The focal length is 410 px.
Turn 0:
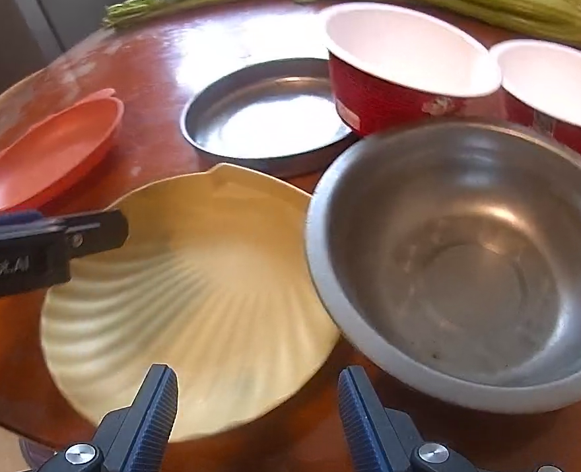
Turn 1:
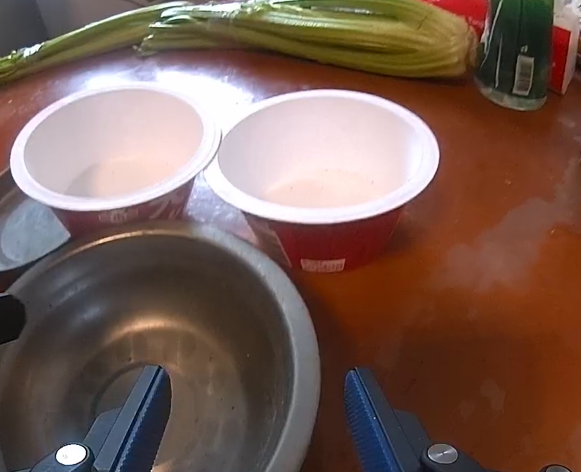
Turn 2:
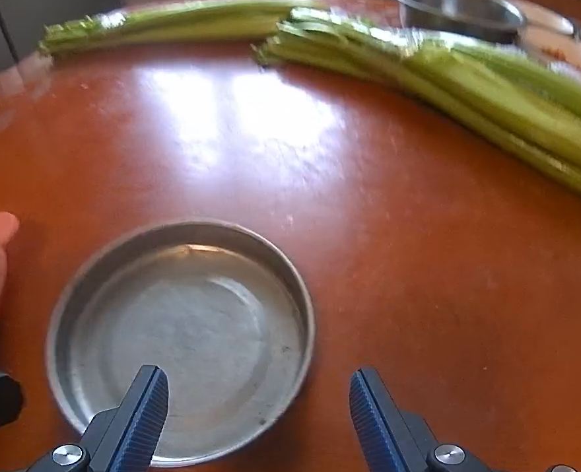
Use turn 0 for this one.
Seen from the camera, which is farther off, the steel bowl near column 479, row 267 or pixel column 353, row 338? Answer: The steel bowl near column 479, row 267
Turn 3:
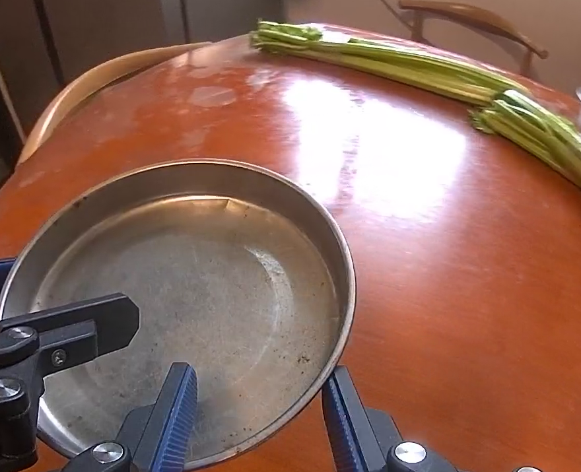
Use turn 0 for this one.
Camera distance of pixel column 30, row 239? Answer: 0.110 m
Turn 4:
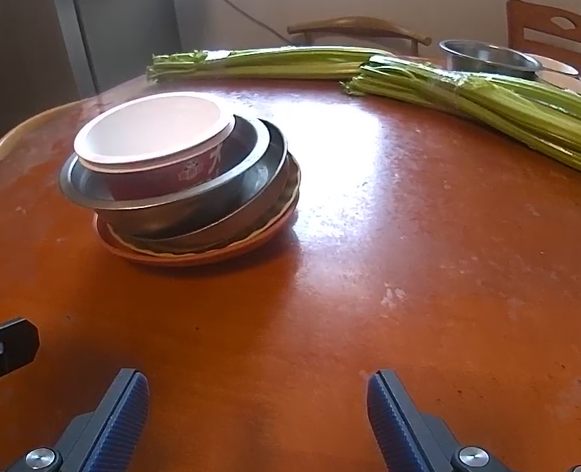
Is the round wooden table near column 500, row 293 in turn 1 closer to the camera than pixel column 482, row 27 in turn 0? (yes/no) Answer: Yes
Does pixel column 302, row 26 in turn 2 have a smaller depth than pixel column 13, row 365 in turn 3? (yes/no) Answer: No
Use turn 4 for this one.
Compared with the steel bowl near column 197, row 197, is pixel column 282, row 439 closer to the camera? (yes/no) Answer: Yes
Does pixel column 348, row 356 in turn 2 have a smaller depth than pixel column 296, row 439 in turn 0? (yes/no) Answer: No
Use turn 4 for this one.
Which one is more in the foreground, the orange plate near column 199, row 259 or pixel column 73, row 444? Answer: Pixel column 73, row 444
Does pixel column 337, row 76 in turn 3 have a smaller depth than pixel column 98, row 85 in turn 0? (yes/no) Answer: No
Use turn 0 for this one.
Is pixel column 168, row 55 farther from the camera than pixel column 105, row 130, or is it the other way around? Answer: Pixel column 168, row 55
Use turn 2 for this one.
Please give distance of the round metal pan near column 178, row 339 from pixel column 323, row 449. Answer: 0.094 m
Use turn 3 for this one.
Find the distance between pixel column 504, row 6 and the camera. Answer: 1.009 m
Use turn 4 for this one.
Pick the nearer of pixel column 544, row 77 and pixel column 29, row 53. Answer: Pixel column 544, row 77
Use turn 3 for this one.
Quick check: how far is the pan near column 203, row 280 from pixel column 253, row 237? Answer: 0.028 m
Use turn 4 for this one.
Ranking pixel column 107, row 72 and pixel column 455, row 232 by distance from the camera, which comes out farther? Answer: Pixel column 107, row 72
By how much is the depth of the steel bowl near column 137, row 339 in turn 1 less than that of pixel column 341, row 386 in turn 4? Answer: 0.030 m
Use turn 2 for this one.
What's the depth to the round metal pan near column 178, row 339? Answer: 0.204 m
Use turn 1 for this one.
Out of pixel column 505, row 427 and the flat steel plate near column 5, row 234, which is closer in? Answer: Pixel column 505, row 427
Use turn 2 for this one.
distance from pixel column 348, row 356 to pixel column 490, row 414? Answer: 0.081 m
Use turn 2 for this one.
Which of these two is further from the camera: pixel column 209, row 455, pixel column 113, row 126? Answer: Pixel column 113, row 126
